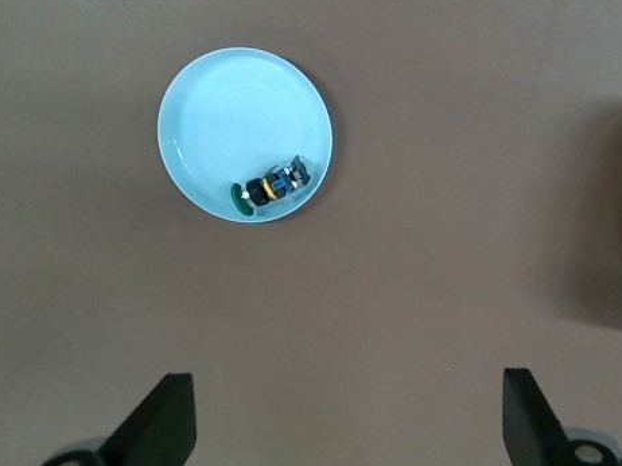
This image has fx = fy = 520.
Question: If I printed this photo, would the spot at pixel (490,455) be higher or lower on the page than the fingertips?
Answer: lower

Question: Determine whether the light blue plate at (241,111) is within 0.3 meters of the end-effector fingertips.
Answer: nope

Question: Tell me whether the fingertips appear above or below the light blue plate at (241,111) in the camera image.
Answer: below

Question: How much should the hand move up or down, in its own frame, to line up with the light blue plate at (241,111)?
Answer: up by 0.105 meters

